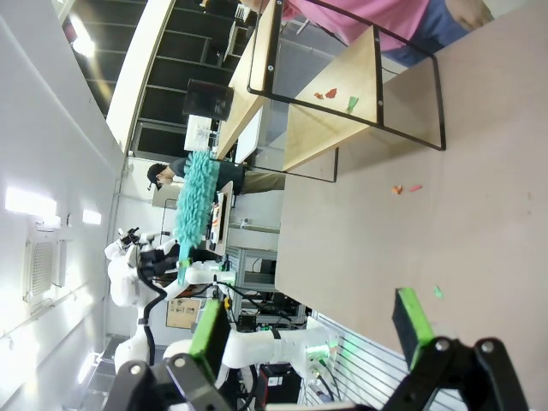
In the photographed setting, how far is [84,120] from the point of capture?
3273 mm

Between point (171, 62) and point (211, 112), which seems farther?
point (171, 62)

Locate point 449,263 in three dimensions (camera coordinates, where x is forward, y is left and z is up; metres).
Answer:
(0.433, -0.291, -0.079)

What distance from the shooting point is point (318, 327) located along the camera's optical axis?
998 mm

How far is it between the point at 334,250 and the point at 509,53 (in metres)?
0.664

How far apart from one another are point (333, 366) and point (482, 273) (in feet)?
2.261

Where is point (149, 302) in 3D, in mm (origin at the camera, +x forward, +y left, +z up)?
(954, 391, -296)

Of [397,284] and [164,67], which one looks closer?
[397,284]

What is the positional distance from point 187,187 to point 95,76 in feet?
19.018

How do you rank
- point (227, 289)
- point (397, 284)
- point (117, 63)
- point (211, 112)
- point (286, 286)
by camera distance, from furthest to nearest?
point (117, 63), point (227, 289), point (286, 286), point (211, 112), point (397, 284)

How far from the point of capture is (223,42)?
5619mm

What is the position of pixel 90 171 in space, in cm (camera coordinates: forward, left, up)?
(378.3, 243.2, 57.4)

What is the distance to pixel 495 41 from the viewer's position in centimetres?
34.6

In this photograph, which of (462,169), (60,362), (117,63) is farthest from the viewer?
(117,63)

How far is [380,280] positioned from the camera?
2.026 ft

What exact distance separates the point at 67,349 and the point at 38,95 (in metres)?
2.922

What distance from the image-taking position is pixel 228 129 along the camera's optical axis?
622mm

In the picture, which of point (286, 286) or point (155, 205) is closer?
point (286, 286)

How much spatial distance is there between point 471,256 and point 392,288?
0.205 m

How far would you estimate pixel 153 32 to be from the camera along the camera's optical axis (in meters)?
5.068

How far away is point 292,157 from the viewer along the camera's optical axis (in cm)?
74.6

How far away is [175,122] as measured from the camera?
231.98 inches

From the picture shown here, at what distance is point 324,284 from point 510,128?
66.3 cm
